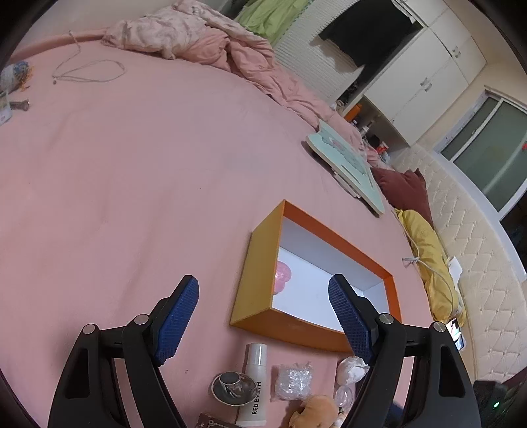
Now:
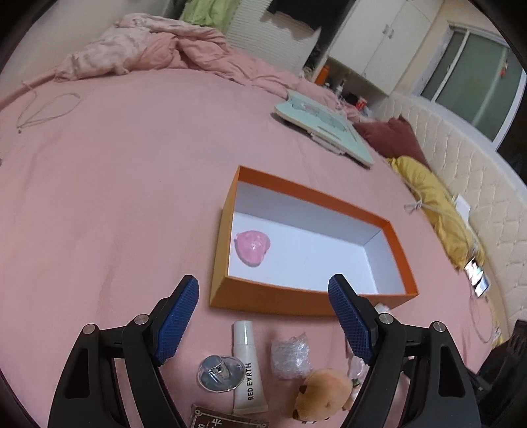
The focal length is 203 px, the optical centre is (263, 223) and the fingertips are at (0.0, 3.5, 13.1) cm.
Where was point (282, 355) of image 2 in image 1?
[288, 379]
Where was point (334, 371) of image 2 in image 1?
[328, 398]
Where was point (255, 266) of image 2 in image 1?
[274, 294]
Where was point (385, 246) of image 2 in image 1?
[384, 297]
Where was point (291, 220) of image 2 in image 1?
[310, 257]
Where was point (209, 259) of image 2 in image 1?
[236, 280]
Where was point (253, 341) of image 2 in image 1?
[265, 363]
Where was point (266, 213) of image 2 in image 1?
[292, 246]
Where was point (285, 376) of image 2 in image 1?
[286, 397]
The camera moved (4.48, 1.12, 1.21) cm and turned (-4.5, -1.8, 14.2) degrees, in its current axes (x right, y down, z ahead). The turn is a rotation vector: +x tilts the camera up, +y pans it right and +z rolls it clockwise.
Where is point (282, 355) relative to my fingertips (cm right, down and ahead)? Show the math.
Same point in image 1: (288, 379)
Lens distortion: too large to triangulate
Estimated depth ~ 13.8 cm
Right of the camera ~ 1.5 cm
Down from the camera ~ 10.6 cm
Offset = (right, down, depth) - fingertips = (1.5, 10.6, 13.8) - (0.0, 3.5, 13.1) = (1.5, 7.1, 0.7) cm
Would the fingertips close on that exact spot? no
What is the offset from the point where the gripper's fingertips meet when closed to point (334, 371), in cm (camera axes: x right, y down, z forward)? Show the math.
Same point in image 1: (328, 398)
Lens distortion: too large to triangulate
Estimated depth ~ 12.7 cm
Right of the camera ~ 5.8 cm
Down from the camera ~ 12.2 cm
Offset = (right, down, depth) - fingertips = (5.8, 12.2, 12.7) - (0.0, 3.5, 13.1) = (5.8, 8.7, -0.4) cm
Would the fingertips close on that exact spot? no
